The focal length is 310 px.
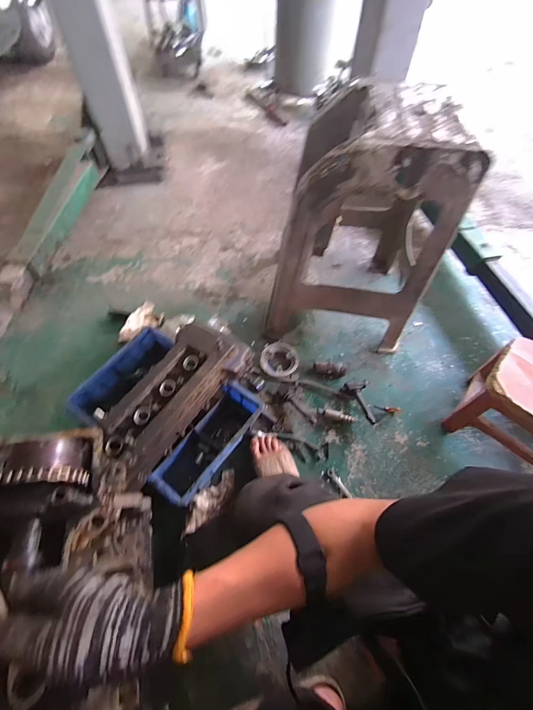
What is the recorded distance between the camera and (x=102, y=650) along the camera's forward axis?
0.218 m

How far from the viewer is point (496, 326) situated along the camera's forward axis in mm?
1164

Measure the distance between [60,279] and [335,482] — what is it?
1.189m

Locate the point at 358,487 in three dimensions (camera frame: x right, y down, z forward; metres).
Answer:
(0.243, 0.352, 0.834)

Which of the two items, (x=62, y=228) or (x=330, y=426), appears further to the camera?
(x=62, y=228)

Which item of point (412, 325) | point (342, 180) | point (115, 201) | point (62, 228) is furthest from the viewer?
point (115, 201)

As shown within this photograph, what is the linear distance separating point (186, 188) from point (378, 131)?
1.179 m

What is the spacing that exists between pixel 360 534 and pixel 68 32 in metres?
1.857

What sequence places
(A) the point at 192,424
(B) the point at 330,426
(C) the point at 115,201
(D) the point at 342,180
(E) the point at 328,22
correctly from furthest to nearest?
(E) the point at 328,22 → (C) the point at 115,201 → (B) the point at 330,426 → (A) the point at 192,424 → (D) the point at 342,180

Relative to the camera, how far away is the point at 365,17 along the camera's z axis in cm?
123.1

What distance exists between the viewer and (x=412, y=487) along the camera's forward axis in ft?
2.767

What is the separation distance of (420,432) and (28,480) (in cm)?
93.0

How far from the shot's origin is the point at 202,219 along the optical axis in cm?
139.6

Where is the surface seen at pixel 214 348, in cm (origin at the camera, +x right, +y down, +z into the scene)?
(-13.7, -1.8, 82.9)

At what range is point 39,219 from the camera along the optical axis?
1209 mm

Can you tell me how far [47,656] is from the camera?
0.689ft

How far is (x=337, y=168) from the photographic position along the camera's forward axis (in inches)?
24.87

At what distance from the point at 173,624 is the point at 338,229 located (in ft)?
4.588

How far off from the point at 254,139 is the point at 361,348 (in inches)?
58.87

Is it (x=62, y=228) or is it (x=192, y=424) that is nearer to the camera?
(x=192, y=424)

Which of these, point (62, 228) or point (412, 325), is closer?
point (412, 325)

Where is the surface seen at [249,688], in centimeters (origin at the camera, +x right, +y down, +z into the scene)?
(-3.4, 66.1, 62.2)

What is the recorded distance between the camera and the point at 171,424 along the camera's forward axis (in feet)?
2.445
